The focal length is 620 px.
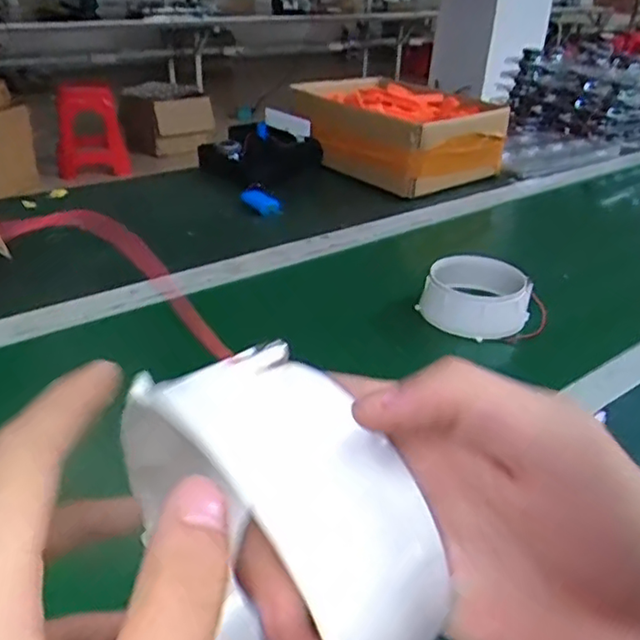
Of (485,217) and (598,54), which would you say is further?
(598,54)

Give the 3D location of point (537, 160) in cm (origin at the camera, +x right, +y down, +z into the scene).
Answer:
(41.9, -30.8, 120.3)

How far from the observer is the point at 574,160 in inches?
47.63

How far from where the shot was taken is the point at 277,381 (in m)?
0.204

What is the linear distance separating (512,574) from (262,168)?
3.495ft

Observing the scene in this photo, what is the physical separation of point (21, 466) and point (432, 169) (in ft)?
3.266

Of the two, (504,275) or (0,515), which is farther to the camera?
(504,275)

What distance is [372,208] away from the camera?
3.525 ft

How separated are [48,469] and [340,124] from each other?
105.2 cm

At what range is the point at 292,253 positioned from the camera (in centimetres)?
89.3

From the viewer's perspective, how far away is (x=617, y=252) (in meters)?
1.187

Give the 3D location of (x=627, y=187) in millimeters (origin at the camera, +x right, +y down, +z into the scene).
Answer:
(717, -309, 1450)

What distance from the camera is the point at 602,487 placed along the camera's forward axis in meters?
0.160

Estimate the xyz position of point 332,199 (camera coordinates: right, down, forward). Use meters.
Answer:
(0.024, -0.220, 1.138)

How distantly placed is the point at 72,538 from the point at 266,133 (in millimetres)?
1077

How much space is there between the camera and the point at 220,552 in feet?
0.465

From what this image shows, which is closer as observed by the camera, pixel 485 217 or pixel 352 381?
pixel 352 381

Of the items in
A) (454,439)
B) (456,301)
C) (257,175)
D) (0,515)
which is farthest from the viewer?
(257,175)

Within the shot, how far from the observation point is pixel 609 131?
1.437 meters

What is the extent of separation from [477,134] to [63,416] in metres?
1.040

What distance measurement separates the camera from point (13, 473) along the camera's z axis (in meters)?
0.142

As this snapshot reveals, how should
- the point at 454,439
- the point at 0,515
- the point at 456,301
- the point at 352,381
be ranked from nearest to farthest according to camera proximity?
the point at 0,515 → the point at 454,439 → the point at 352,381 → the point at 456,301

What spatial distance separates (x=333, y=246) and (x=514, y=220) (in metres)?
0.517
